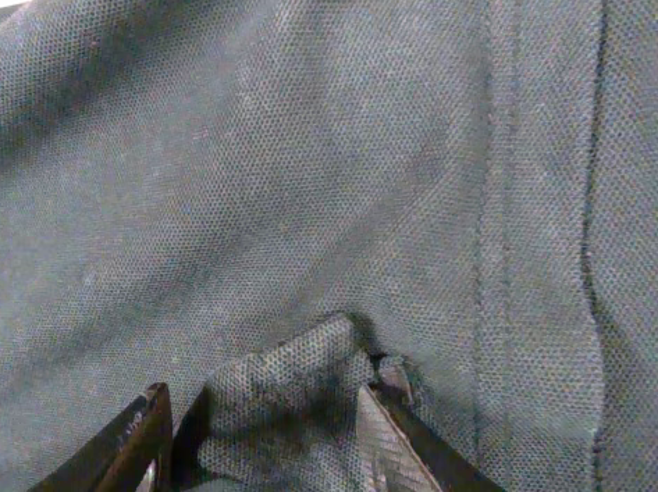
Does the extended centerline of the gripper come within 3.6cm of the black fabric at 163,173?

No.

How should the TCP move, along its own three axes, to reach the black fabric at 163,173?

Left: 2.8cm / up: 3.9cm / forward: 3.8cm.

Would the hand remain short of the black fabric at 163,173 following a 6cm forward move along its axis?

No.

